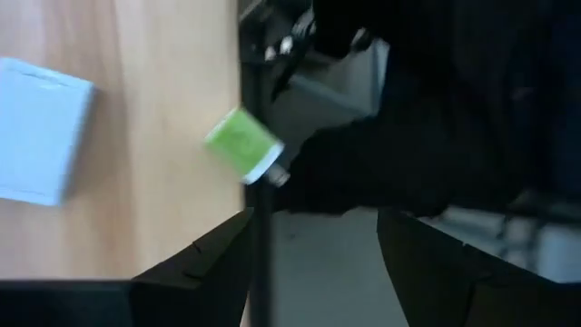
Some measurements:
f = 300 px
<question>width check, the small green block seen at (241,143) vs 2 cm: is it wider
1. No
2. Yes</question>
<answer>2.</answer>
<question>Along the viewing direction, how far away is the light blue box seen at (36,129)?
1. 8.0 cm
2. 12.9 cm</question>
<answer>2.</answer>
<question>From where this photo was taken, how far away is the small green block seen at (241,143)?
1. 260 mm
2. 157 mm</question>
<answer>2.</answer>
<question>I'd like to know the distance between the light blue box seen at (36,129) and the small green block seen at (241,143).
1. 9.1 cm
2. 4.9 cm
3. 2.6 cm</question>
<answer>1.</answer>
